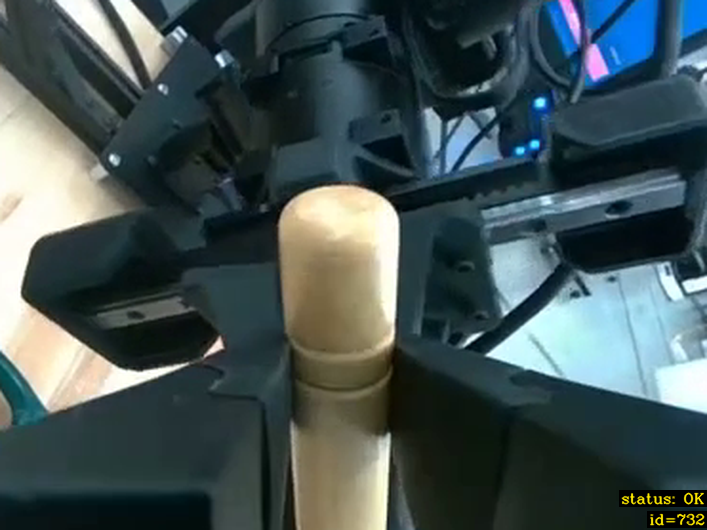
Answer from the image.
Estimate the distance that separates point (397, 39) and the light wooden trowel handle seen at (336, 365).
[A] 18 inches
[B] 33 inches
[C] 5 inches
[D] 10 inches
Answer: [C] 5 inches
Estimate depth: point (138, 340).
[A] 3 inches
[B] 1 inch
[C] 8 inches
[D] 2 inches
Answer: [C] 8 inches
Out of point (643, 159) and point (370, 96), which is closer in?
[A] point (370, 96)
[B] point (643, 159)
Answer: [B] point (643, 159)
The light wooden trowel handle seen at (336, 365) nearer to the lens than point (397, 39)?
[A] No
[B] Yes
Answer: [B] Yes
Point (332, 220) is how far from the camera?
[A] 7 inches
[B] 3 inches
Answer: [B] 3 inches
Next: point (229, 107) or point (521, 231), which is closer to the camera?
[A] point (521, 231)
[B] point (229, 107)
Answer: [A] point (521, 231)
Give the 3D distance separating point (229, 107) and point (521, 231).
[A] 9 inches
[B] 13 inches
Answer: [B] 13 inches
